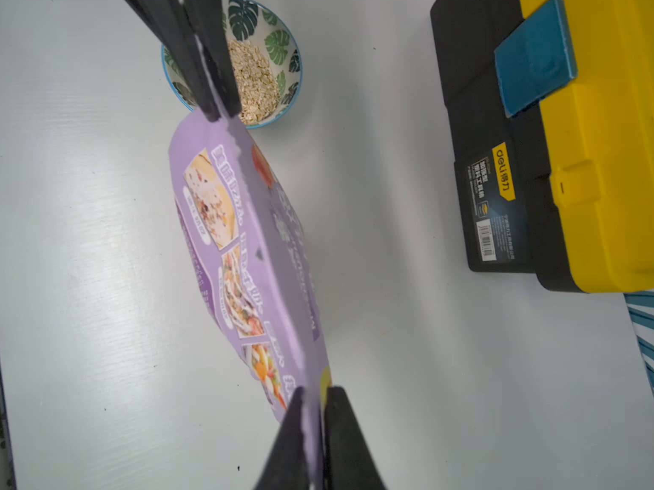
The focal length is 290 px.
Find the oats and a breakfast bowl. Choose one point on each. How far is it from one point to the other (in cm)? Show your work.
Oats: pixel (256, 85), depth ~ 28.1 cm
Breakfast bowl: pixel (280, 42), depth ~ 27.9 cm
Difference across the image ~ 4.5 cm
Depth difference = 28.1 - 27.9 = 0.2 cm
Total distance = sqrt(difference across the image**2 + depth difference**2) = sqrt(4.5**2 + 0.2**2) = 4.5 cm
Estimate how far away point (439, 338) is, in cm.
33.3
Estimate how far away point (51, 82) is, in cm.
27.3
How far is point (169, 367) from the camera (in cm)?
26.8
